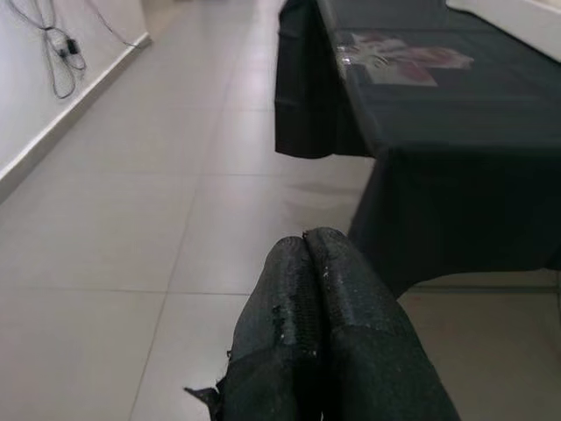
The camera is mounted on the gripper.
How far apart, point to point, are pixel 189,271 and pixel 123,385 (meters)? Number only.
0.349
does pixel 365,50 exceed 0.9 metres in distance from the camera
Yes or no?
No
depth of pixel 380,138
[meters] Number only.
0.363
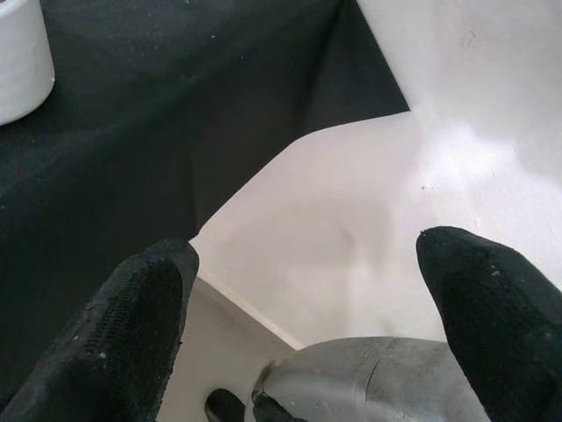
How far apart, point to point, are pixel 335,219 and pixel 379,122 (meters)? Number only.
0.178
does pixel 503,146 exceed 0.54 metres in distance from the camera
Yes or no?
No
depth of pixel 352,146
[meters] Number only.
0.422
